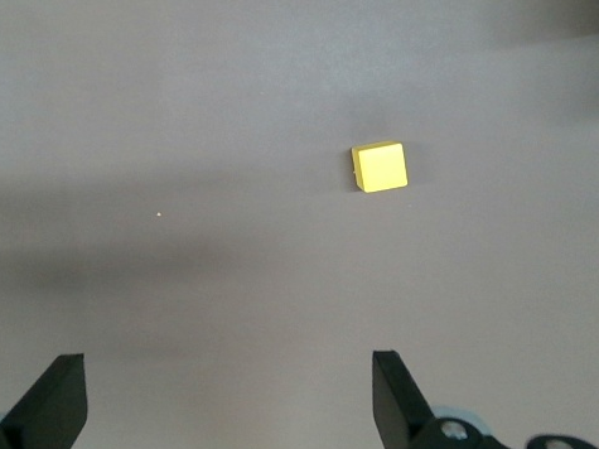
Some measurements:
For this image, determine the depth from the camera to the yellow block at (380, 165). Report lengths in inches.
Approx. 21.7 inches
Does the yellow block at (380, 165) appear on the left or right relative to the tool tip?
Right
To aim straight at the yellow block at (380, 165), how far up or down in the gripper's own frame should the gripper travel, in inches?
Up: 1.4 inches
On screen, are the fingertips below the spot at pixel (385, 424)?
No
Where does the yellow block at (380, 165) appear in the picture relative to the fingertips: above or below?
Above
